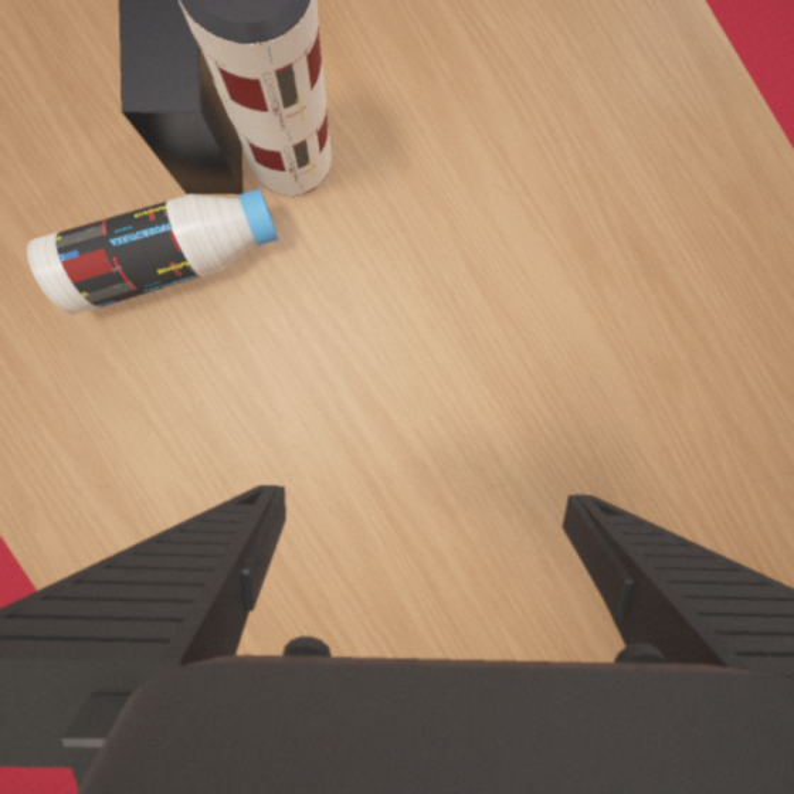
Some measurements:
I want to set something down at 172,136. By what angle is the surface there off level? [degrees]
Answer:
90 deg.
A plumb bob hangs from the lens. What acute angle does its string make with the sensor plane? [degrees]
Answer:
85 deg.
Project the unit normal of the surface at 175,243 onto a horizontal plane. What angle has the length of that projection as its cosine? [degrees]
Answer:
65 deg.
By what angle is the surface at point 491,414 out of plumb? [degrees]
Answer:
90 deg.
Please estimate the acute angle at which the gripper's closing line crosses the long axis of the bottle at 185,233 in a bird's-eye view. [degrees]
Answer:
21 deg.
